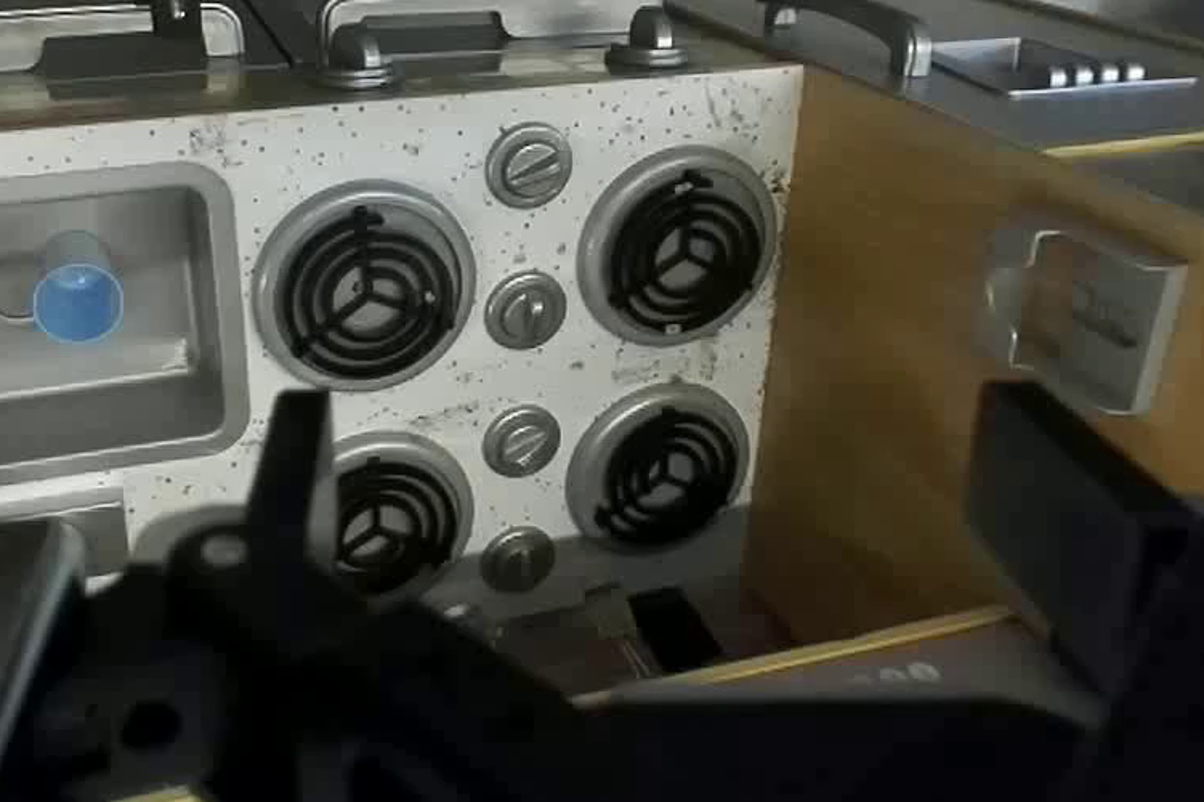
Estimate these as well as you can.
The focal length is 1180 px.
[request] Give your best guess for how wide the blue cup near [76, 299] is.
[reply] about 45 millimetres
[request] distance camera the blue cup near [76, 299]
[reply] about 639 millimetres
